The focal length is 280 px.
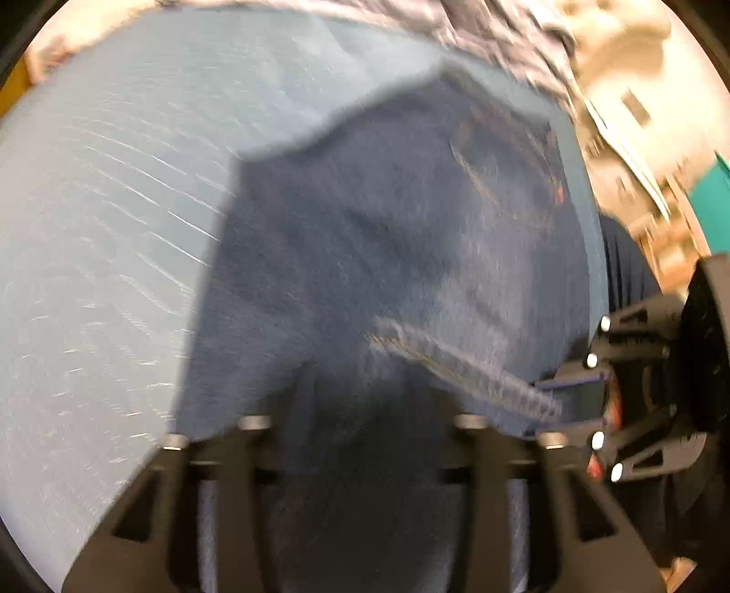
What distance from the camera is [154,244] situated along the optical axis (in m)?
0.158

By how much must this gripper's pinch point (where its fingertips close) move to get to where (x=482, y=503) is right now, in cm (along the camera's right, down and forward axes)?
(2.8, 1.1, -8.2)

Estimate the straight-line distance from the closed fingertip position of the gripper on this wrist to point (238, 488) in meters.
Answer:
0.083

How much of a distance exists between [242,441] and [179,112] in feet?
1.044

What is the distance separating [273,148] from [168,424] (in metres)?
0.221

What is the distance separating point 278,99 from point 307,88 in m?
0.045

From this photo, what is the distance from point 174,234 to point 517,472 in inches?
8.84

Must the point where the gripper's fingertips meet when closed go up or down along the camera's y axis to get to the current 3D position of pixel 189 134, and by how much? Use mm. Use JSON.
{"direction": "up", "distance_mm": 193}

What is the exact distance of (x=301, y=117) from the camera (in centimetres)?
23.3

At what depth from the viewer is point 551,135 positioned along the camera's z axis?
0.416 m

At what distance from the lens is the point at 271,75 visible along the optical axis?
0.260 metres

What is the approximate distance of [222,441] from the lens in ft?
0.235

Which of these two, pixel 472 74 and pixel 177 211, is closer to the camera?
pixel 177 211

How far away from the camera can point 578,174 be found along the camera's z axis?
0.376 metres

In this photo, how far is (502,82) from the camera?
498 mm

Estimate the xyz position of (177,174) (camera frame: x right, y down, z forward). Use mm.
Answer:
(-153, -106, 181)

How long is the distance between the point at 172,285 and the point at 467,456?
0.597 feet

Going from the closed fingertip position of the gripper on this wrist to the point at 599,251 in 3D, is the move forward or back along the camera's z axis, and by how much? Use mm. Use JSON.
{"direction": "forward", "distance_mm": 148}

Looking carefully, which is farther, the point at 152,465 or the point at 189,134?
the point at 189,134

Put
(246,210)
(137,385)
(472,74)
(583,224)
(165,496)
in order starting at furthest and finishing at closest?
1. (472,74)
2. (583,224)
3. (246,210)
4. (137,385)
5. (165,496)

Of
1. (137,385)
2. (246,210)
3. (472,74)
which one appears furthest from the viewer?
(472,74)

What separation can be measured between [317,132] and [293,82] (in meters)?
0.121

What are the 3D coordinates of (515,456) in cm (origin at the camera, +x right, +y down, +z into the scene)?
(4.4, 4.5, 6.5)

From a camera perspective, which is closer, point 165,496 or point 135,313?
point 165,496

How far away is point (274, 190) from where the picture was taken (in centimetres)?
19.4

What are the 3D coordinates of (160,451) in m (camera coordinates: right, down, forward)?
(-0.063, 0.047, 0.063)

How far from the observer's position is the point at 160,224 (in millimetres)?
163
